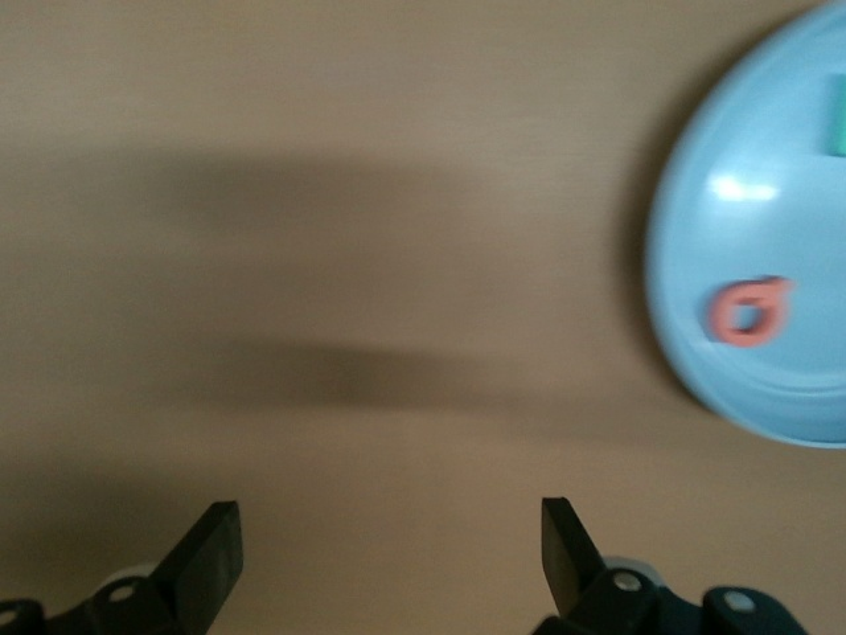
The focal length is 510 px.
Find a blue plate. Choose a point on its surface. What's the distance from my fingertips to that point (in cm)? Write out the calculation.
Where the fingertips would meet: pixel (392, 506), depth: about 16.4 cm
Blue plate: pixel (747, 230), depth: about 23.3 cm
Forward = object depth - fingertip depth = 23.3 - 16.4 = 6.9 cm
Right of the fingertips: about 15.8 cm
Down from the fingertips: about -10.1 cm
Straight-line distance = sqrt(forward^2 + right^2 + down^2) = sqrt(6.9^2 + 15.8^2 + (-10.1)^2) = 20.0 cm
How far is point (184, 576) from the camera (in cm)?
11.4
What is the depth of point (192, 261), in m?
0.24
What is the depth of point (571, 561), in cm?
11.6
